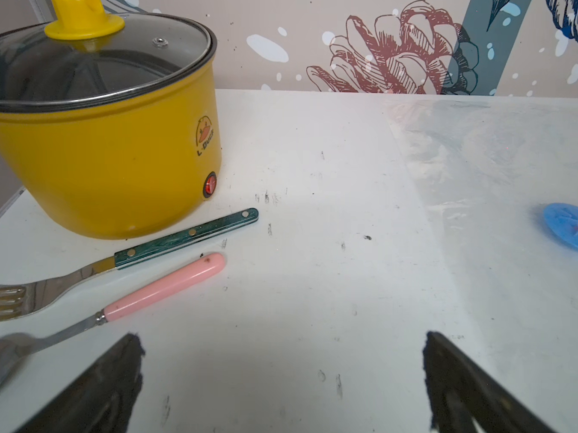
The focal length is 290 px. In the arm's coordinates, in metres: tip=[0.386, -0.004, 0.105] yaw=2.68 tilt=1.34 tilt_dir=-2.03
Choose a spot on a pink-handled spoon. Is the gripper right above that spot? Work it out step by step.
Pink-handled spoon: pixel (72, 331)
Spot straight below the gripper: (276, 425)
Gap right in the picture ≈ -0.134 m
Gap up in the picture ≈ 0.045 m
Picture right, in the arm's axes = (cos(yaw), sin(yaw)) = (cos(2.68), sin(2.68)) = (-0.895, 0.445)
Picture up, in the arm's axes = (-sin(yaw), cos(yaw)) = (-0.445, -0.895)
Move = gap right × picture right + gap up × picture up = -0.134 × (-0.895, 0.445) + 0.045 × (-0.445, -0.895) = (0.100, -0.100) m
Target = tip + move = (0.386, -0.004) + (0.100, -0.100) = (0.486, -0.104) m
Length of the move = √(0.100² + (-0.100)²) = 0.141 m
Lined up (within 0.02 m)? 0.141 ≥ 0.02, so no
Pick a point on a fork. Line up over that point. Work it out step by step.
Fork: pixel (49, 287)
Spot straight below the gripper: (276, 425)
Gap right in the picture ≈ -0.165 m
Gap up in the picture ≈ 0.073 m
Picture right, in the arm's axes = (cos(yaw), sin(yaw)) = (cos(2.68), sin(2.68)) = (-0.895, 0.445)
Picture up, in the arm's axes = (-sin(yaw), cos(yaw)) = (-0.445, -0.895)
Move = gap right × picture right + gap up × picture up = -0.165 × (-0.895, 0.445) + 0.073 × (-0.445, -0.895) = (0.115, -0.139) m
Target = tip + move = (0.386, -0.004) + (0.115, -0.139) = (0.501, -0.143) m
Length of the move = √(0.115² + (-0.139)²) = 0.180 m
Lined up before moving (within 0.02 m)? 0.180 ≥ 0.02, so no
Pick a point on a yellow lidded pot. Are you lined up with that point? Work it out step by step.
Yellow lidded pot: pixel (102, 145)
Spot straight below the gripper: (276, 425)
Gap right in the picture ≈ -0.107 m
Gap up in the picture ≈ 0.105 m
Picture right, in the arm's axes = (cos(yaw), sin(yaw)) = (cos(2.68), sin(2.68)) = (-0.895, 0.445)
Picture up, in the arm's axes = (-sin(yaw), cos(yaw)) = (-0.445, -0.895)
Move = gap right × picture right + gap up × picture up = -0.107 × (-0.895, 0.445) + 0.105 × (-0.445, -0.895) = (0.049, -0.142) m
Target = tip + move = (0.386, -0.004) + (0.049, -0.142) = (0.435, -0.146) m
Length of the move = √(0.049² + (-0.142)²) = 0.150 m
Lined up (within 0.02 m)? 0.150 ≥ 0.02, so no
